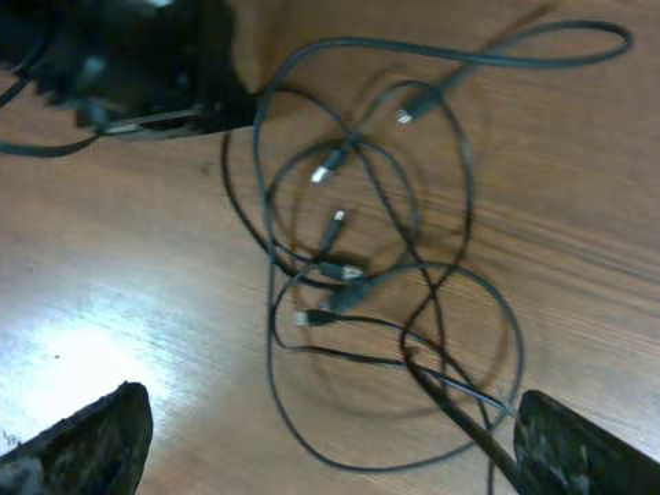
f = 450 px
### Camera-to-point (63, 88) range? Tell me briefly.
About 7.8 inches from the camera.

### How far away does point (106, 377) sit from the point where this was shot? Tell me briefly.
Approximately 15.0 inches.

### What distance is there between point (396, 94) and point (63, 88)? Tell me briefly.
approx 7.6 inches

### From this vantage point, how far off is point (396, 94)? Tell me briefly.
Roughly 11.7 inches from the viewpoint.

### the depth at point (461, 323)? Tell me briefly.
Depth: 11.5 inches.

